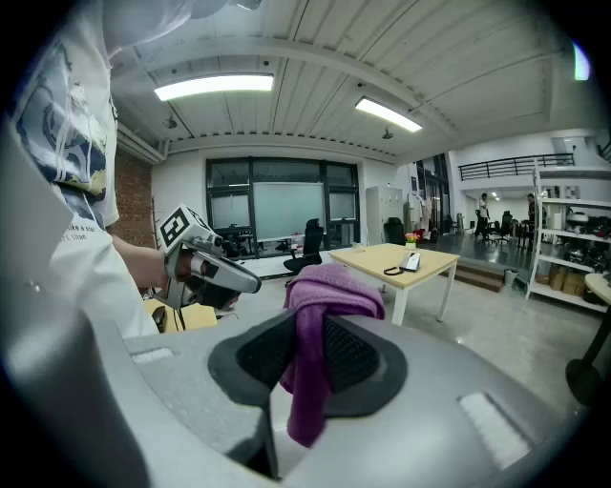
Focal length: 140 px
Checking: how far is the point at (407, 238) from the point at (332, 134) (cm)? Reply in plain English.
The point at (407, 238) and the point at (332, 134) are 238.5cm apart.
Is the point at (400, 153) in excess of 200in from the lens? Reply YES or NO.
NO
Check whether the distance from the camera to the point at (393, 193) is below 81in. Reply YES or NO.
NO
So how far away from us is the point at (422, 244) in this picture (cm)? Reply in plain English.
The camera is separated from the point at (422, 244) by 356.5cm.
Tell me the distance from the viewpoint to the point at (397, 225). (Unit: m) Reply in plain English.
Relative to the camera, the point at (397, 225) sits at a depth of 2.838m.
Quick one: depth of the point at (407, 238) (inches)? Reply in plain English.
The camera sees the point at (407, 238) at a depth of 58.0in.
